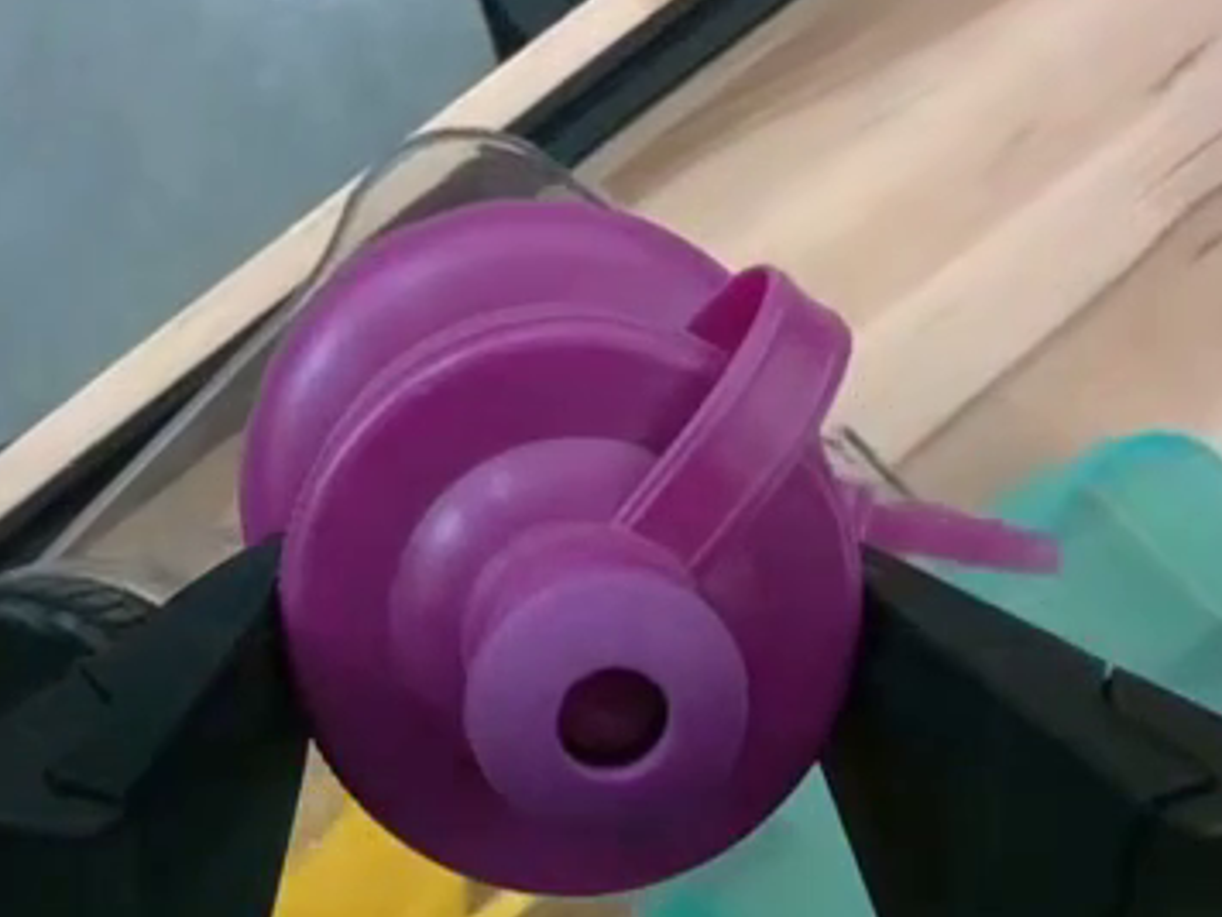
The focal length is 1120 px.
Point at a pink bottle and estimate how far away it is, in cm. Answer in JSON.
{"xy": [564, 510], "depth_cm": 8.1}
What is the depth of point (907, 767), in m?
0.083
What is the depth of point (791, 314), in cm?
8.3
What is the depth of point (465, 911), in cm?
31.7
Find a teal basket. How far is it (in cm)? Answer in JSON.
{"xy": [1196, 595], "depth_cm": 32.9}
